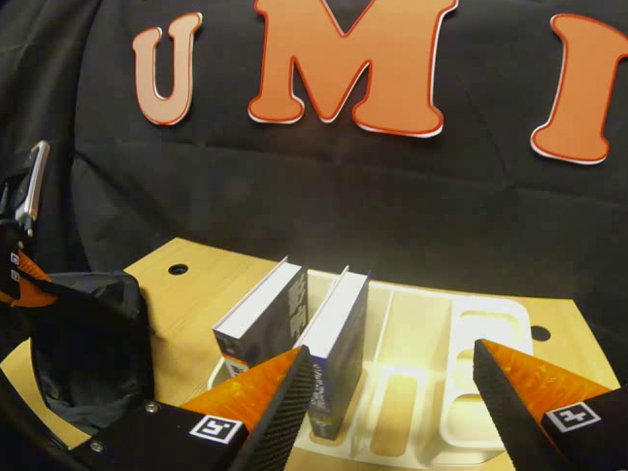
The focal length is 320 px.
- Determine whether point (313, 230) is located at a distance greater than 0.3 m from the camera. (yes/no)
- yes
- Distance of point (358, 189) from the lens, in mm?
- 577 mm or so.
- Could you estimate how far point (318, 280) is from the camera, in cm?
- Its depth is about 44.5 cm.
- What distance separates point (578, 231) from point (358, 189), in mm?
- Around 455 mm, point to point.
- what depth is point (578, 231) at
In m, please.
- Approximately 0.446 m.
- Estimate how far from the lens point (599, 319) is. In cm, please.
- It's roughly 52.0 cm from the lens.
